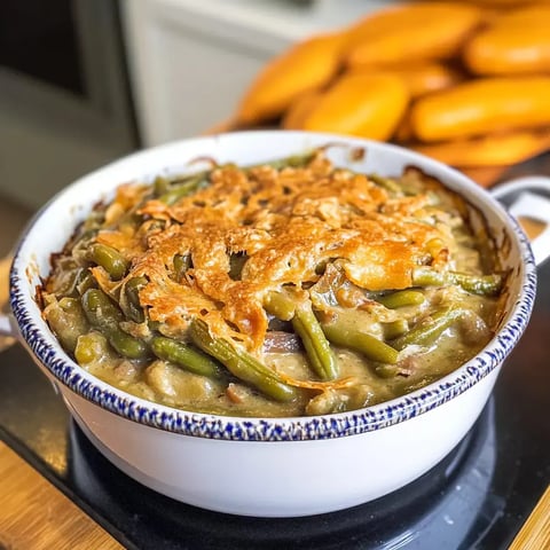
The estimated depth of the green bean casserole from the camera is 55 centimetres.
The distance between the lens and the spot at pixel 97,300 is 56 centimetres.
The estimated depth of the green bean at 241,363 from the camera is 53 centimetres.
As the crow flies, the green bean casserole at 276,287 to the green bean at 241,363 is 4 centimetres.
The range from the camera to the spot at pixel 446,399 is 50 centimetres.
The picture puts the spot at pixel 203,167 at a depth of 70 centimetres.
